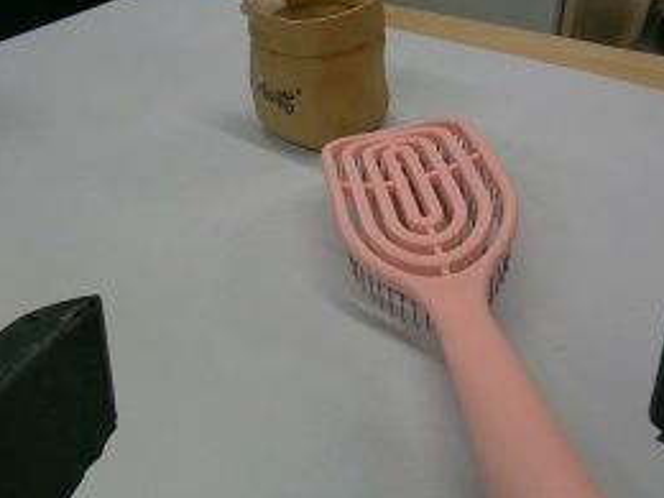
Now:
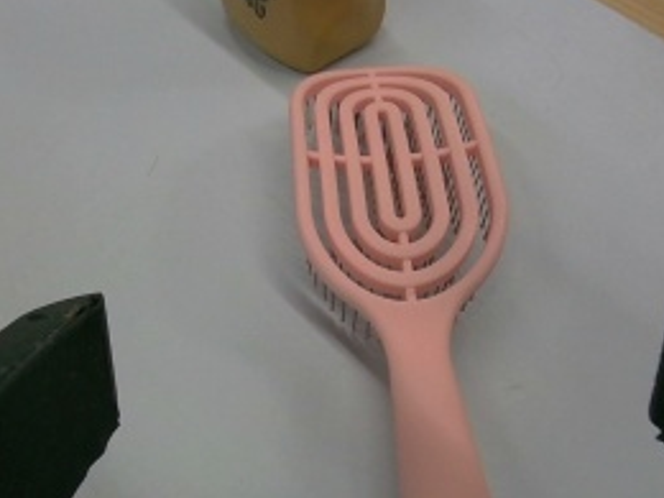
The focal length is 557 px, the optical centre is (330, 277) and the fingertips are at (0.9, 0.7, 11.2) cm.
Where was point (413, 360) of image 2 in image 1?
[458, 321]
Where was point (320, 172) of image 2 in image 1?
[353, 196]
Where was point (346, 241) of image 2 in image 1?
[383, 239]
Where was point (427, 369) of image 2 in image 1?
[471, 322]
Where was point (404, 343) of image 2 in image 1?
[447, 309]
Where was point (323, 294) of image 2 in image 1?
[371, 297]
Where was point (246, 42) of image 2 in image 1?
[281, 140]
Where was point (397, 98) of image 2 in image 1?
[409, 142]
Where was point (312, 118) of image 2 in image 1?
[341, 163]
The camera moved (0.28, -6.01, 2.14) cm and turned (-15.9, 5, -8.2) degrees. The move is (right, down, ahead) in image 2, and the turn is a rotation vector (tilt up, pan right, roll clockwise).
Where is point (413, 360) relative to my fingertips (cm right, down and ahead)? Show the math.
In image 1: (458, 321)
Lens distortion: small
Without the rotation = (458, 321) rotated by (15.9, -5, 8.2) degrees = (412, 180)
Disparity in y = 180 - 360 = -180 px
Pixels from centre = 180 - 277 = -97 px
Depth = (focal length * move down - pixels from centre * move ahead) / disparity = (557 * (-6.01) - (-97) * 2.14) / (-180) = (-3347.57 - (-207.58)) / (-180) = -3139.99 / (-180) = 17.4 cm
Right of the camera = (x - centre x) * depth / focal length = (413 - 330) * 17.4 / 557 = 2.6 cm
Down from the camera = (y - centre y) * depth / focal length = (360 - 277) * 17.4 / 557 = 2.6 cm
Offset = (right, down, depth) - fingertips = (2.6, 2.6, 17.4) - (0.9, 0.7, 11.2) = (1.7, 1.9, 6.2) cm
Between the fingers? no
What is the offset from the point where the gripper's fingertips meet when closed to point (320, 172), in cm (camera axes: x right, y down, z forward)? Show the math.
In image 1: (353, 196)
Lens distortion: small
Without the rotation = (353, 196) rotated by (15.9, -5, 8.2) degrees = (328, 29)
Disparity in y = 29 - 172 = -143 px
Pixels from centre = 29 - 277 = -248 px
Depth = (focal length * move down - pixels from centre * move ahead) / disparity = (557 * (-6.01) - (-248) * 2.14) / (-143) = (-3347.57 - (-530.72)) / (-143) = -2816.85 / (-143) = 19.7 cm
Right of the camera = (x - centre x) * depth / focal length = (320 - 330) * 19.7 / 557 = -0.4 cm
Down from the camera = (y - centre y) * depth / focal length = (172 - 277) * 19.7 / 557 = -3.7 cm
Offset = (right, down, depth) - fingertips = (-0.4, -3.7, 19.7) - (0.9, 0.7, 11.2) = (-1.3, -4.4, 8.5) cm
Between the fingers? no
